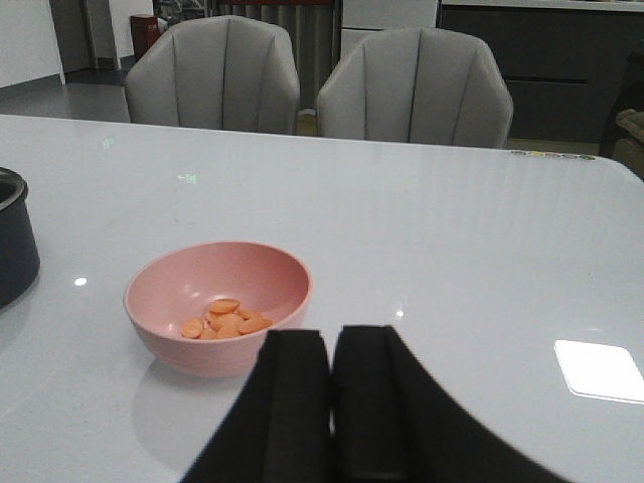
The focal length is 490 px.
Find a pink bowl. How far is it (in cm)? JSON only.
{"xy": [173, 289], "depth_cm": 40.0}
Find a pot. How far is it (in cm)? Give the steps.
Location: (18, 252)
Edges: (20, 176), (20, 295)
Apparent size = 295 - 176 = 119 px
Real size ≈ 10.5 cm
Distance from the camera = focal length × real size / apparent size = 490 × 10.5 / 119 = 43.2 cm
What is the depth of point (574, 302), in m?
0.45
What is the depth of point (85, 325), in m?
0.41
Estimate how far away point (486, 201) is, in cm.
65.5
